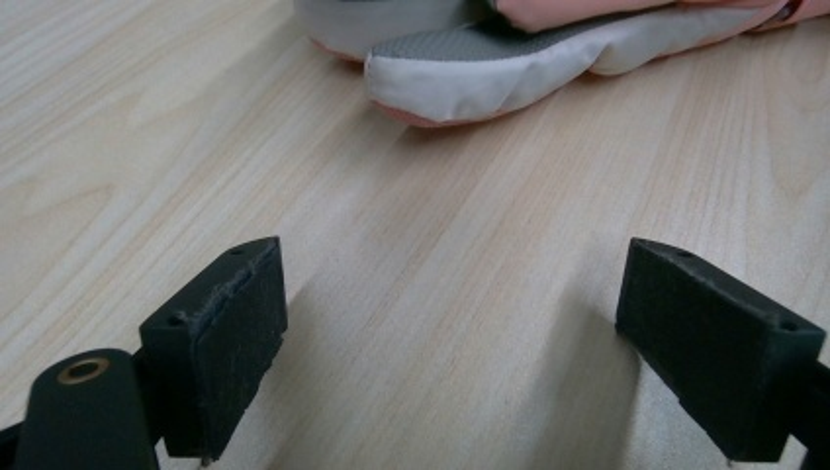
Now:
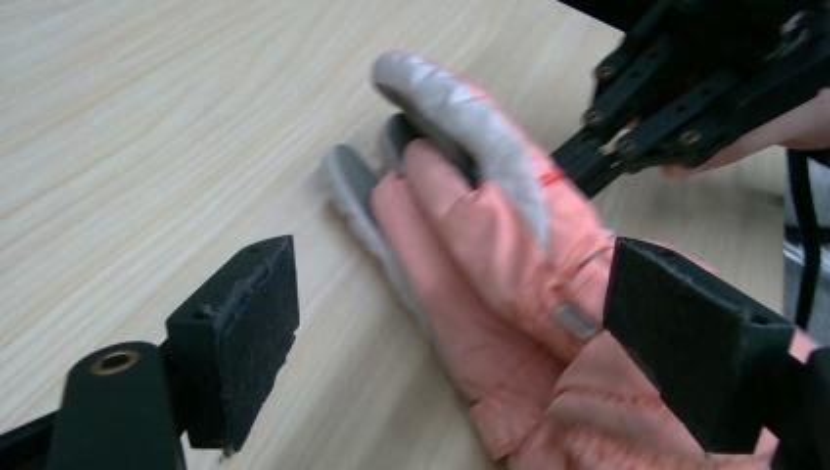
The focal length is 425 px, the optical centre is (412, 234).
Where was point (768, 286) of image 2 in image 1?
out of view
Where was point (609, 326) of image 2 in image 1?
on the gripper
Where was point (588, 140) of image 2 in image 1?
moved
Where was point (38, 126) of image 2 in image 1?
out of view
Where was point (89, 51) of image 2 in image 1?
out of view
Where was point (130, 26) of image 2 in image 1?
out of view
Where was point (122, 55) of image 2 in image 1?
out of view
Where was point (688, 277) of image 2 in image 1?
on the gripper
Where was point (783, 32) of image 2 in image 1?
out of view
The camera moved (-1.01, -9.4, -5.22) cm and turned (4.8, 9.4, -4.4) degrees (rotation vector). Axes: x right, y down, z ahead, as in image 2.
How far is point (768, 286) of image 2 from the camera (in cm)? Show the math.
Match in image 1: out of view, so can't triangulate
Estimated depth ~ 26.1 cm
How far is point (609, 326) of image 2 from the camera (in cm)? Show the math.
Match in image 1: it moves with the camera, so can't triangulate
Estimated depth ~ 9.6 cm
